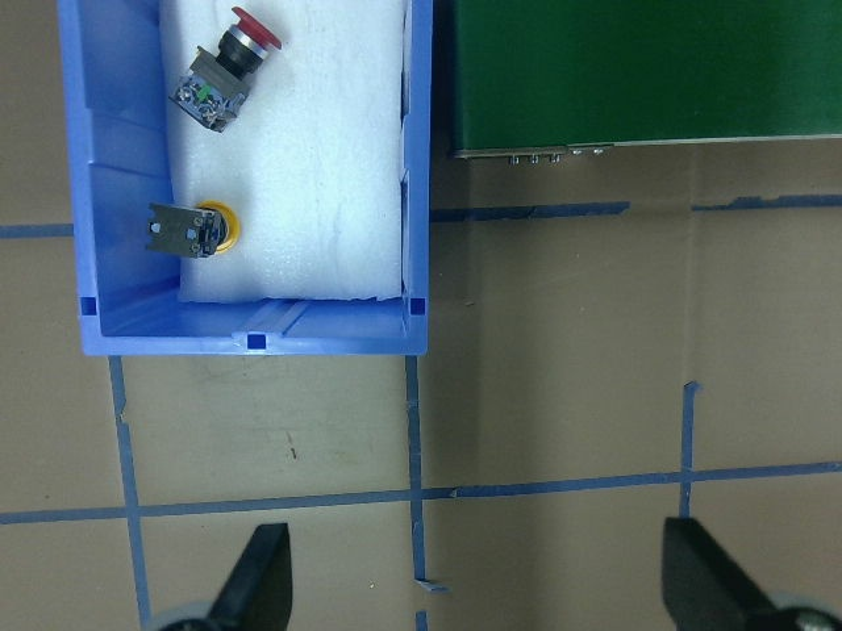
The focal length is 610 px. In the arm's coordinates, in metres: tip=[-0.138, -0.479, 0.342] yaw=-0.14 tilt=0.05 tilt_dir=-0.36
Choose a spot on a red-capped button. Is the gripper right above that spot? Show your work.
Red-capped button: at (222, 71)
Spot straight below the gripper: (422, 334)
Offset right in the picture ≈ -0.132 m
Offset up in the picture ≈ 0.193 m
Picture right, in the arm's axes = (cos(yaw), sin(yaw)) = (cos(-0.14), sin(-0.14)) = (0.990, -0.140)
Picture up, in the arm's axes = (-sin(yaw), cos(yaw)) = (0.140, 0.990)
Move = offset right × picture right + offset up × picture up = -0.132 × (0.990, -0.140) + 0.193 × (0.140, 0.990) = (-0.104, 0.210) m
Goal = tip + move = (-0.138, -0.479) + (-0.104, 0.210) = (-0.242, -0.269) m
Length of the move = √((-0.104)² + 0.210²) = 0.234 m
Lined up (within 0.02 m)? 0.234 ≥ 0.02, so no
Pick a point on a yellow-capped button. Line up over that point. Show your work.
Yellow-capped button: at (196, 229)
Spot straight below the gripper: (422, 334)
Offset right in the picture ≈ -0.143 m
Offset up in the picture ≈ 0.088 m
Picture right, in the arm's axes = (cos(yaw), sin(yaw)) = (cos(-0.14), sin(-0.14)) = (0.990, -0.140)
Picture up, in the arm's axes = (-sin(yaw), cos(yaw)) = (0.140, 0.990)
Move = offset right × picture right + offset up × picture up = -0.143 × (0.990, -0.140) + 0.088 × (0.140, 0.990) = (-0.129, 0.107) m
Goal = tip + move = (-0.138, -0.479) + (-0.129, 0.107) = (-0.267, -0.372) m
Length of the move = √((-0.129)² + 0.107²) = 0.168 m
Lined up before moving (within 0.02 m)? 0.168 ≥ 0.02, so no
